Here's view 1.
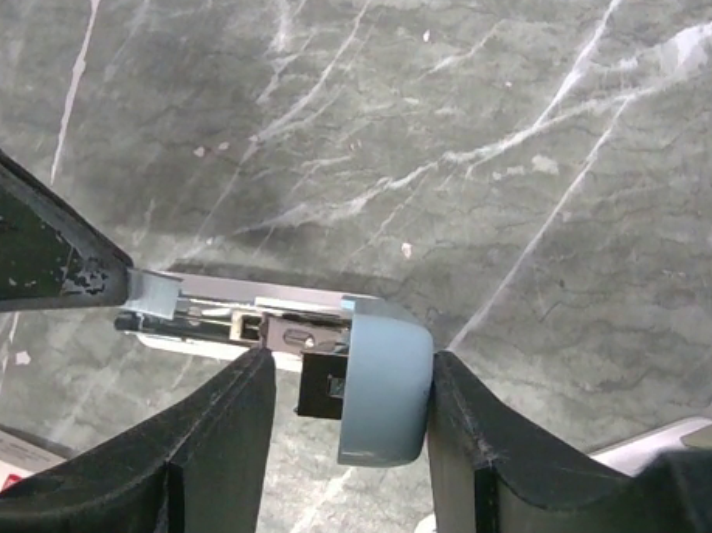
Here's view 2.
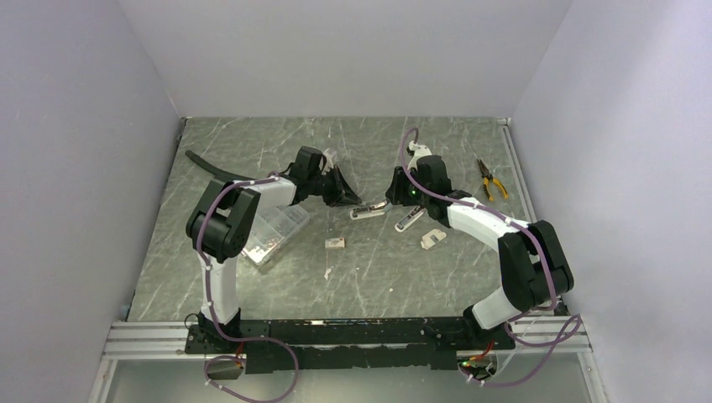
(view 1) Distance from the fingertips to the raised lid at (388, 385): 27 millimetres.
